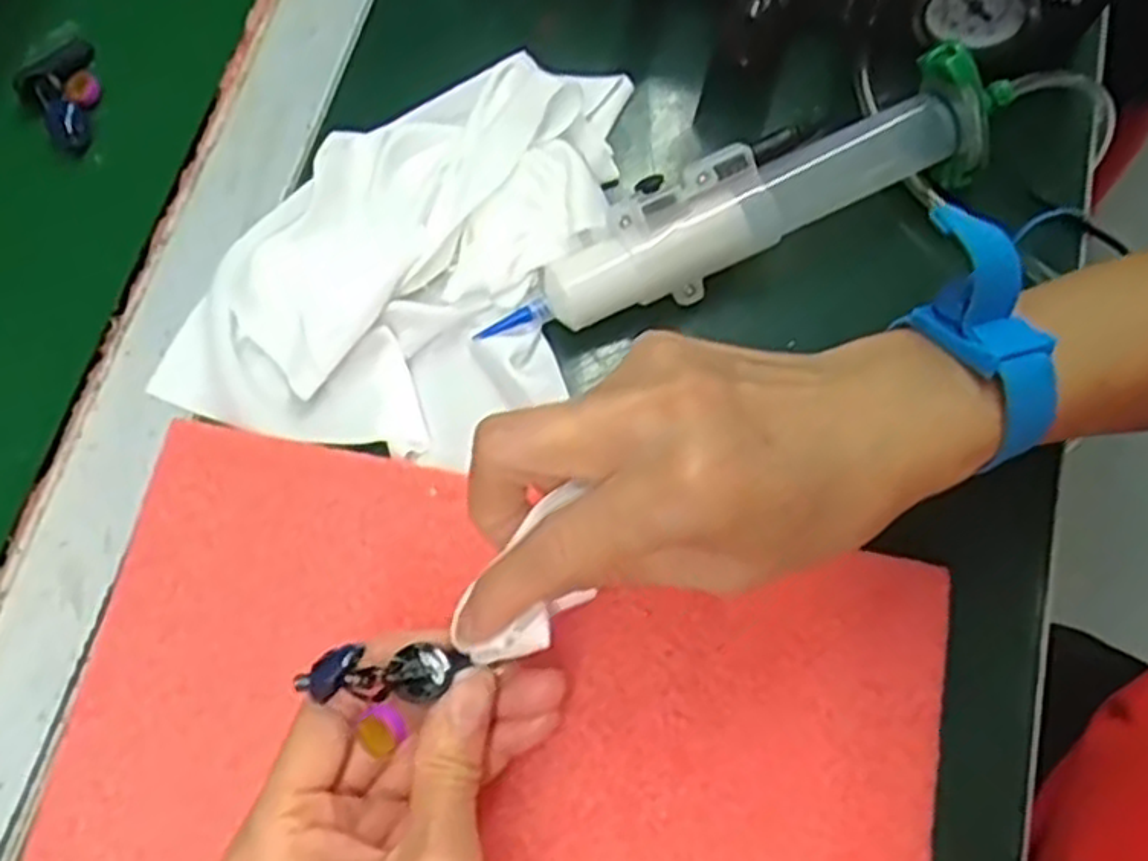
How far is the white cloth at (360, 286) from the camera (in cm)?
34.6
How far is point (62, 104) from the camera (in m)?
0.365
